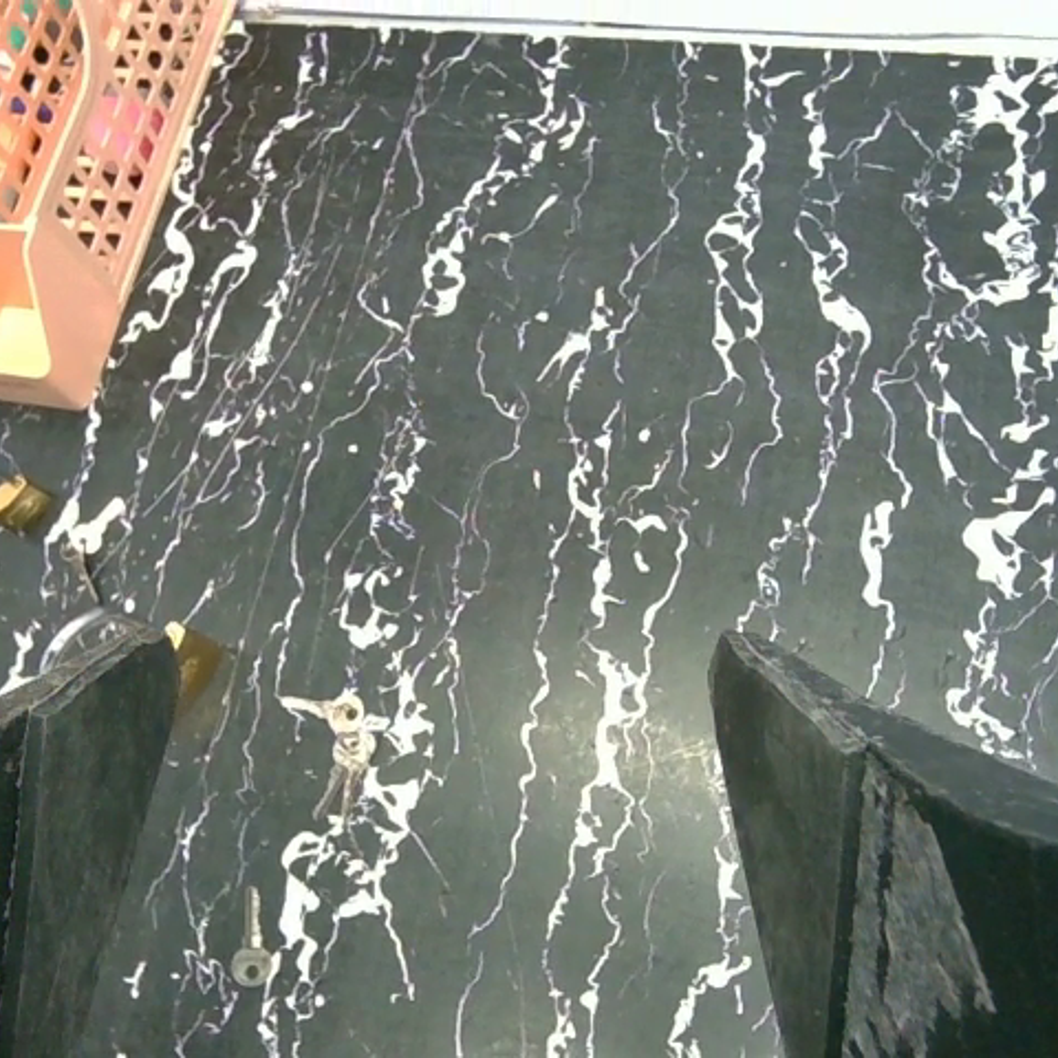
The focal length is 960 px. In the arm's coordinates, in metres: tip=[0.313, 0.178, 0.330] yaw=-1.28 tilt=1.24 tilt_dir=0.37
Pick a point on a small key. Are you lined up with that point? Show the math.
Small key: at (256, 959)
Where the gripper would land if it went straight down: (600, 810)
Gap right in the image ≈ -0.161 m
Gap up in the image ≈ -0.064 m
Image right, in the arm's axes = (cos(yaw), sin(yaw)) = (cos(-1.28), sin(-1.28)) = (0.287, -0.958)
Image up, in the arm's axes = (-sin(yaw), cos(yaw)) = (0.958, 0.287)
Move = gap right × image right + gap up × image up = -0.161 × (0.287, -0.958) + (-0.064) × (0.958, 0.287) = (-0.108, 0.136) m
New position = tip + move = (0.313, 0.178) + (-0.108, 0.136) = (0.205, 0.314) m
Length of the move = √((-0.108)² + 0.136²) = 0.174 m
Lined up (within 0.02 m)? 0.174 ≥ 0.02, so no
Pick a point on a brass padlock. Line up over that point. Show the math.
Brass padlock: at (9, 501)
Where the gripper would land if it went straight down: (600, 810)
Gap right in the image ≈ -0.308 m
Gap up in the image ≈ 0.164 m
Image right, in the arm's axes = (cos(yaw), sin(yaw)) = (cos(-1.28), sin(-1.28)) = (0.287, -0.958)
Image up, in the arm's axes = (-sin(yaw), cos(yaw)) = (0.958, 0.287)
Move = gap right × image right + gap up × image up = -0.308 × (0.287, -0.958) + 0.164 × (0.958, 0.287) = (0.069, 0.342) m
New position = tip + move = (0.313, 0.178) + (0.069, 0.342) = (0.382, 0.520) m
Length of the move = √(0.069² + 0.342²) = 0.349 m
Already lined up (within 0.02 m)? 0.349 ≥ 0.02, so no
